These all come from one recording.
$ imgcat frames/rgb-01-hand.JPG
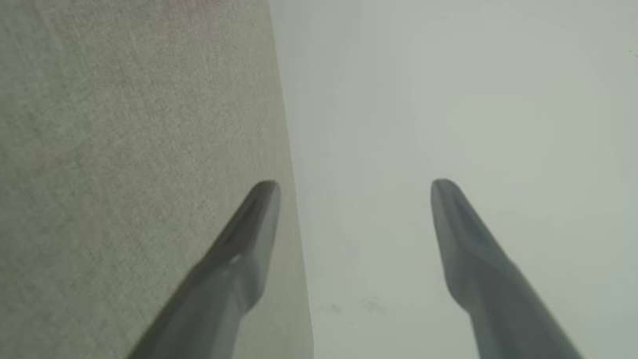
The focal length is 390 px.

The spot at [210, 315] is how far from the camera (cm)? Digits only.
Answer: 7.3
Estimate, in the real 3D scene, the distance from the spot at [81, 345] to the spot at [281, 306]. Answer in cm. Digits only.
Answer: 26.5
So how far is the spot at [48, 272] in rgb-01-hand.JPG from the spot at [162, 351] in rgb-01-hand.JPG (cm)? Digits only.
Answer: 11.6
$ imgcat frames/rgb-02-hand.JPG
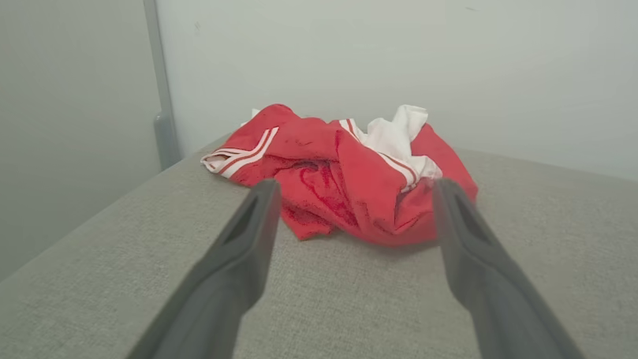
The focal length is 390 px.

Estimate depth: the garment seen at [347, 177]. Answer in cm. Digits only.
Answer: 30.3
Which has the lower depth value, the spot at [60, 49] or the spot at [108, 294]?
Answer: spot at [108, 294]
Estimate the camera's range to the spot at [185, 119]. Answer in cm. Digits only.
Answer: 93.4
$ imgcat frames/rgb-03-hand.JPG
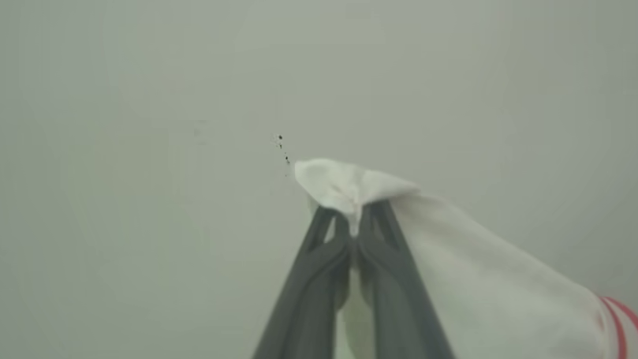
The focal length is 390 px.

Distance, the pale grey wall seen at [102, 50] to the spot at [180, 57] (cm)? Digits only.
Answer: 7.6
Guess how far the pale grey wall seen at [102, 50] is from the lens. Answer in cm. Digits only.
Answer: 42.1
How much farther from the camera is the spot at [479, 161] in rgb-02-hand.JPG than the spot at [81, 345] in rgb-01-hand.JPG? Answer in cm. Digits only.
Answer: 28.7
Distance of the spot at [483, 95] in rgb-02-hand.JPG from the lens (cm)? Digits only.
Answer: 61.7
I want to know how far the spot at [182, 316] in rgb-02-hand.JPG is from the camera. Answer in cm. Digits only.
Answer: 7.1
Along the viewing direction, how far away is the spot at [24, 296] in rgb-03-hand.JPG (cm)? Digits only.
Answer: 42.8
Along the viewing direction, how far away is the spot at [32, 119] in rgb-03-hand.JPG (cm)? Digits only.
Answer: 41.8
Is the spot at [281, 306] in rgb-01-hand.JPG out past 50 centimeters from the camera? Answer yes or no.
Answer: no
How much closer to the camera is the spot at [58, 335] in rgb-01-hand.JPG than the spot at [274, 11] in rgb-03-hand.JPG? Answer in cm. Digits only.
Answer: 27.6
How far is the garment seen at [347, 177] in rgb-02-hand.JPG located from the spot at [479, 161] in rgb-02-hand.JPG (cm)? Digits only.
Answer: 23.5
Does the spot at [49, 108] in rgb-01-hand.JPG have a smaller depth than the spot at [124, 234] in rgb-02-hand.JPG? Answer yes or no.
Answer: yes
